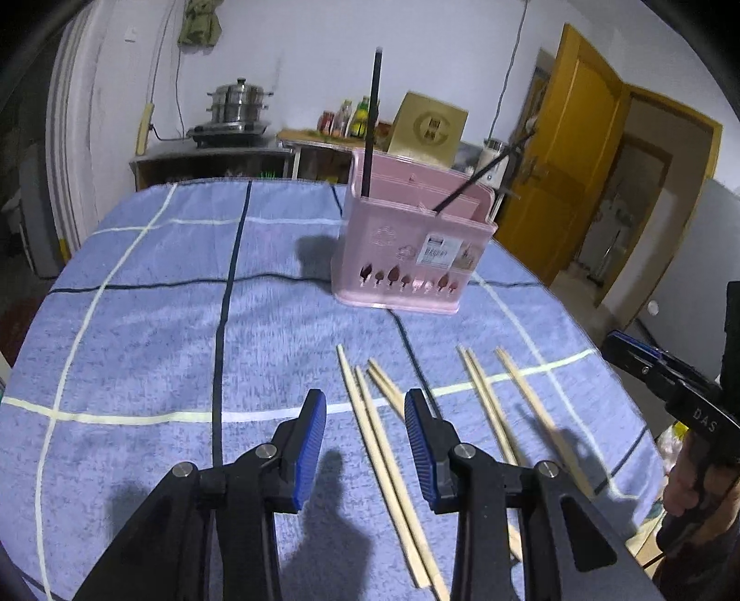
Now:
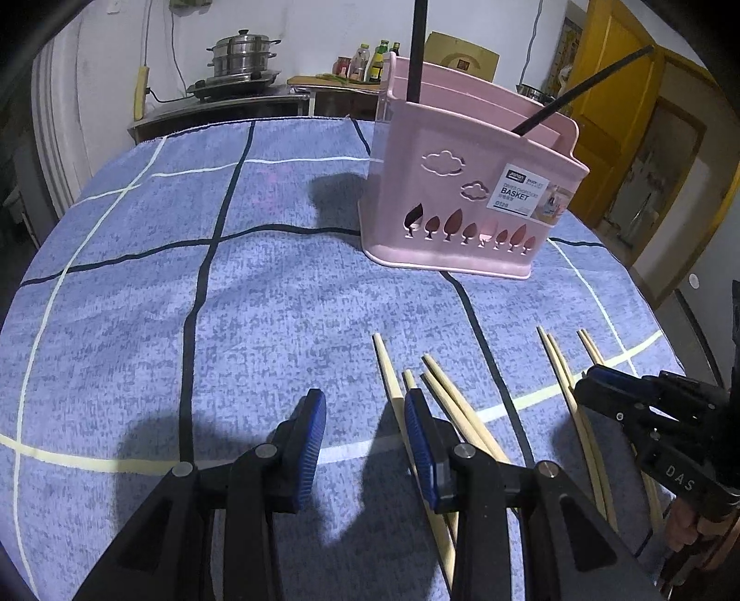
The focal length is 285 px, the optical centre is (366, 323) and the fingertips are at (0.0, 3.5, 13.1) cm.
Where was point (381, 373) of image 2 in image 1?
[341, 368]
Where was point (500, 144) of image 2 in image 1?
[422, 221]
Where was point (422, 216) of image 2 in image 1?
[372, 271]
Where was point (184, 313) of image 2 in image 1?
[213, 326]
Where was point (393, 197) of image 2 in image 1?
[352, 259]
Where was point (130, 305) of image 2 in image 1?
[170, 318]
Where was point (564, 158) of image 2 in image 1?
[471, 225]
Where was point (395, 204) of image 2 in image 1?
[353, 263]
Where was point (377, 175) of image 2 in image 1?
[343, 240]
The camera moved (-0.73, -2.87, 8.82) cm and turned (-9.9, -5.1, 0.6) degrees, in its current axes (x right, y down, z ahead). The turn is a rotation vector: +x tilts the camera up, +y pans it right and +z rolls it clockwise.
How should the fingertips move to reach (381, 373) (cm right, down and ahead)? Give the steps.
In image 1: (341, 368)
Lens distortion: small
Corrected for the turn = (341, 368) rotated by (9.9, 5.1, -0.6) degrees = (367, 318)
Shift in y = 318 - 373 = -55 px
Pixels from centre = 318 - 323 = -5 px
Depth = (focal length · move down - pixels from centre · move ahead) / shift = (285 · (-2.87) - (-5) · 8.82) / (-55) = (-817.95 - (-44.1)) / (-55) = -773.85 / (-55) = 14.1 cm
Right of the camera = (x - centre x) · depth / focal length = (381 - 366) · 14.1 / 285 = 0.7 cm
Down from the camera = (y - centre y) · depth / focal length = (373 - 323) · 14.1 / 285 = 2.5 cm
From the fingertips = (right, down, depth) - fingertips = (0.7, 2.5, 14.1) - (0.0, 3.5, 13.1) = (0.7, -1.0, 1.0) cm
Between the fingers? maybe
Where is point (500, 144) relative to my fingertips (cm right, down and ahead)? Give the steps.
In image 1: (422, 221)
Lens distortion: too large to triangulate
Depth by eye ≈ 12.3 cm
Right of the camera ≈ 7.5 cm
Down from the camera ≈ -10.0 cm
From the fingertips = (right, down, depth) - fingertips = (7.5, -10.0, 12.3) - (0.0, 3.5, 13.1) = (7.5, -13.5, -0.8) cm
Between the fingers? no
